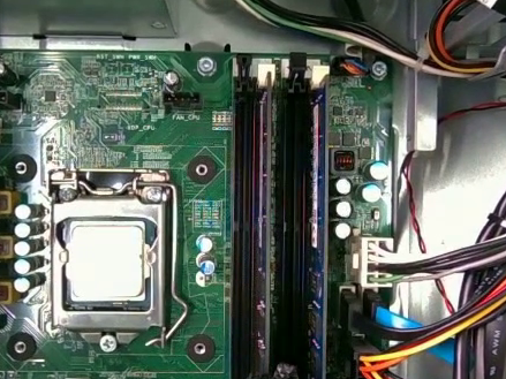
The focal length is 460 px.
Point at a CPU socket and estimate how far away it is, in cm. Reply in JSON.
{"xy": [110, 256], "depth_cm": 18.7}
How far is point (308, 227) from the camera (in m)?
0.182
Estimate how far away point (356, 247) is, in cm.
17.8
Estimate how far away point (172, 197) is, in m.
0.191
